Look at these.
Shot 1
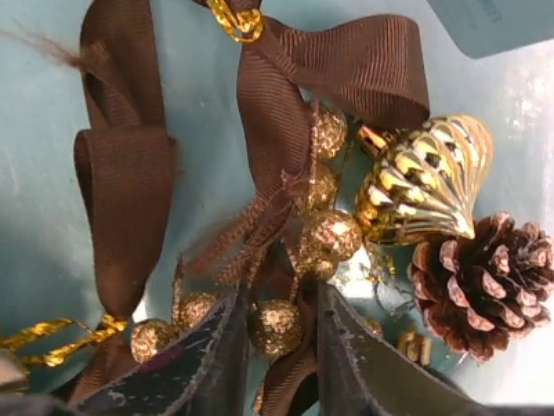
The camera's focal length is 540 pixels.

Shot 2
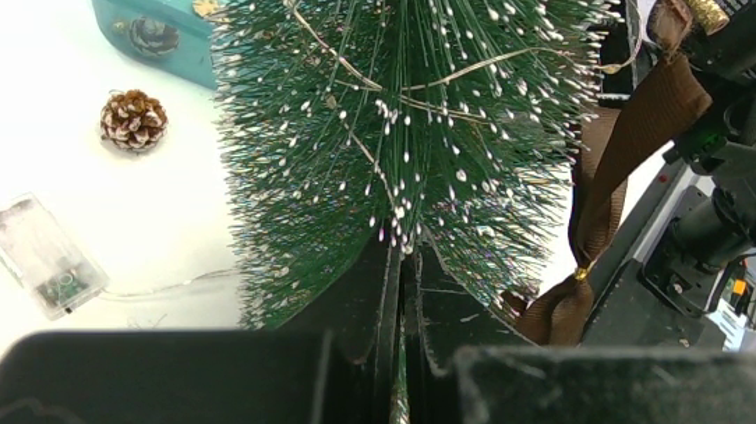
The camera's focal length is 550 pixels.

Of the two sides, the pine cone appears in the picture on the left.
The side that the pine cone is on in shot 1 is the right.
